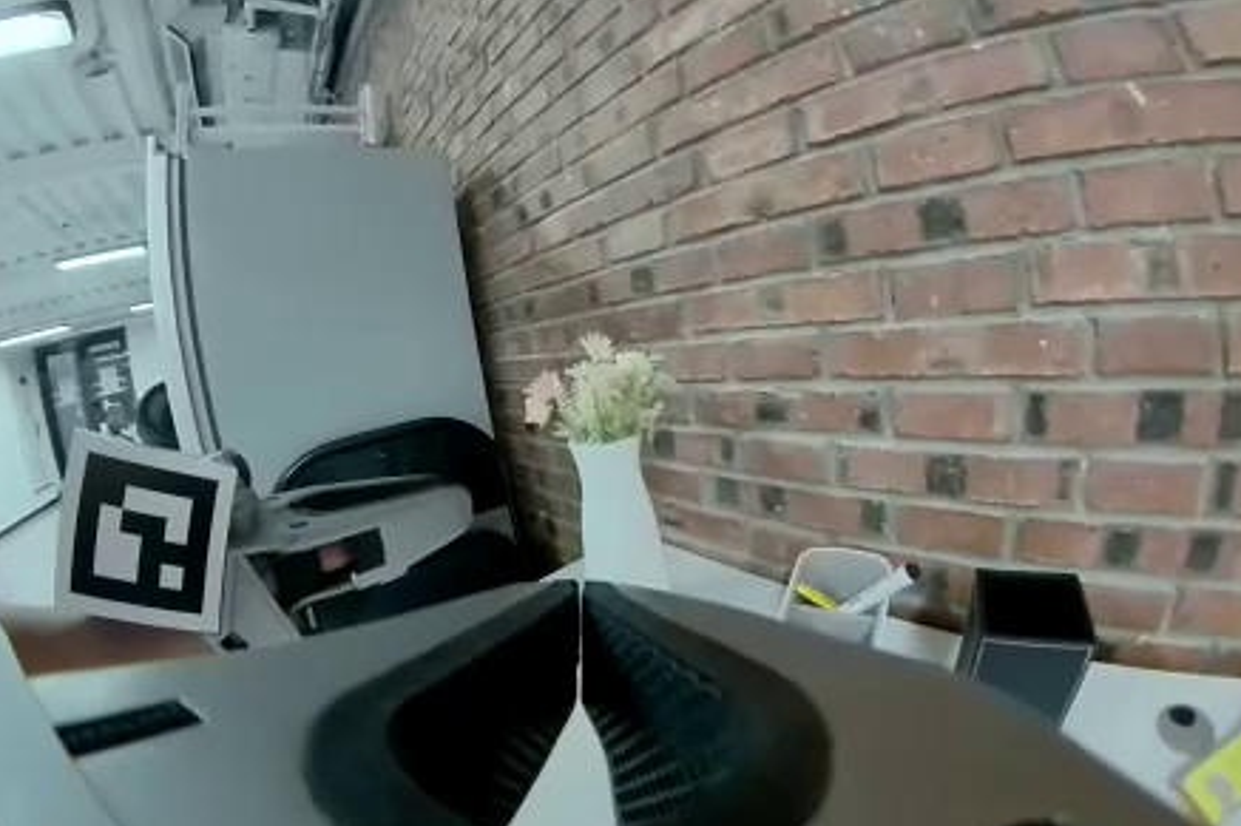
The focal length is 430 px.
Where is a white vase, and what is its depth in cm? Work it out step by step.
Location: (620, 515)
Edges: (584, 520), (655, 511)
Apparent span = √((655 - 584)² + (520 - 511)²) = 72 px
Actual span ≈ 7.6 cm
Depth = focal length · actual span / apparent span = 430 · 7.6 / 72 = 45.4 cm
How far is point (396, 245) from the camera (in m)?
0.73
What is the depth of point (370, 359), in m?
0.70
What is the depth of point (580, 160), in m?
0.61
